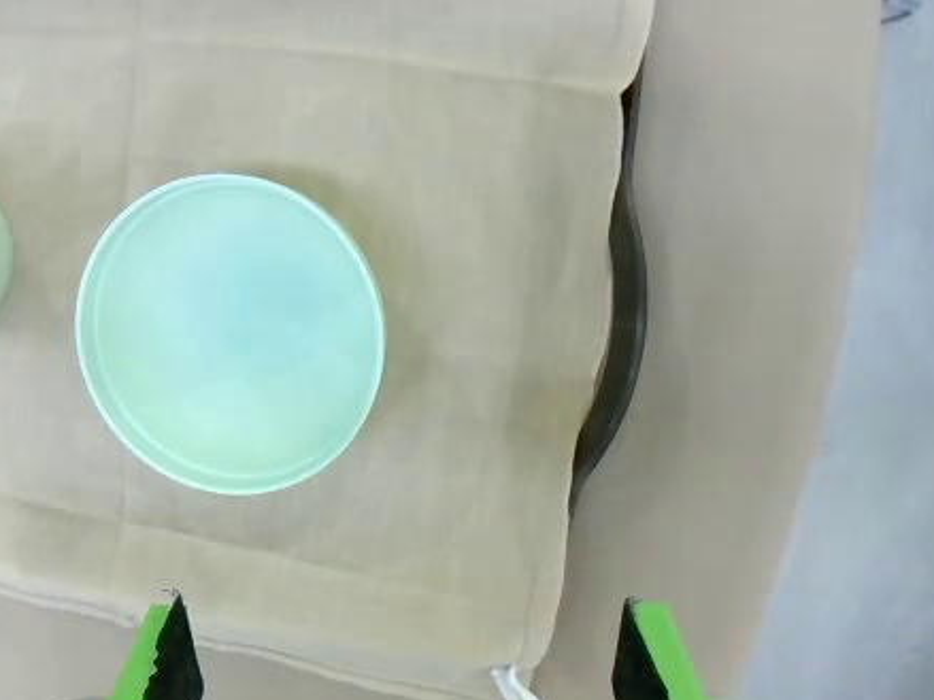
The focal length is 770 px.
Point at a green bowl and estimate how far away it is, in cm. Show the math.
Position in the image: (232, 330)
Endpoints: (229, 175), (229, 494)
Apparent size = 494 - 175 = 319 px
Physical size: about 11.4 cm
Distance = focal length * physical size / apparent size = 770 * 11.4 / 319 = 27.5 cm
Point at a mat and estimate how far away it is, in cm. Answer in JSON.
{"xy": [347, 52], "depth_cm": 27.4}
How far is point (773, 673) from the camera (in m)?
1.342
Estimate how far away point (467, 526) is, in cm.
31.9
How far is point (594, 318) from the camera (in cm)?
28.6
